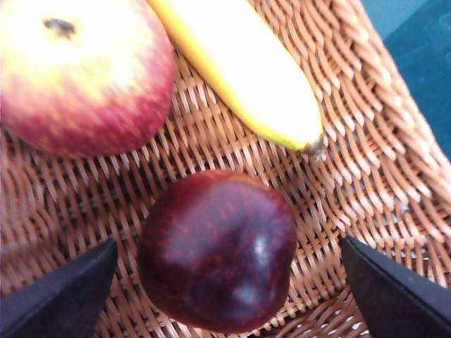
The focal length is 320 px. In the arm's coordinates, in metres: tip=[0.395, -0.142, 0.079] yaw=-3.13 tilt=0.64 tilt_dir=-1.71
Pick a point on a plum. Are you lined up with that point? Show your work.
Plum: at (216, 251)
Spot straight below the gripper: (233, 246)
Offset right in the picture ≈ -0.008 m
Offset up in the picture ≈ -0.002 m
Picture right, in the arm's axes = (cos(yaw), sin(yaw)) = (cos(-3.13), sin(-3.13)) = (-1.000, -0.012)
Picture up, in the arm's axes = (-sin(yaw), cos(yaw)) = (0.012, -1.000)
Move = offset right × picture right + offset up × picture up = -0.008 × (-1.000, -0.012) + (-0.002) × (0.012, -1.000) = (0.008, 0.002) m
Goal = tip + move = (0.395, -0.142) + (0.008, 0.002) = (0.403, -0.140) m
Distance to move = √(0.008² + 0.002²) = 0.008 m
Lined up (within 0.02 m)? 0.008 < 0.02, so yes
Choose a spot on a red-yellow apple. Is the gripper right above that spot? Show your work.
Red-yellow apple: at (84, 73)
Spot straight below the gripper: (233, 246)
Offset right in the picture ≈ -0.051 m
Offset up in the picture ≈ 0.054 m
Picture right, in the arm's axes = (cos(yaw), sin(yaw)) = (cos(-3.13), sin(-3.13)) = (-1.000, -0.012)
Picture up, in the arm's axes = (-sin(yaw), cos(yaw)) = (0.012, -1.000)
Move = offset right × picture right + offset up × picture up = -0.051 × (-1.000, -0.012) + 0.054 × (0.012, -1.000) = (0.052, -0.053) m
Goal = tip + move = (0.395, -0.142) + (0.052, -0.053) = (0.447, -0.195) m
Distance to move = √(0.052² + (-0.053)²) = 0.074 m
Lined up (within 0.02 m)? 0.074 ≥ 0.02, so no
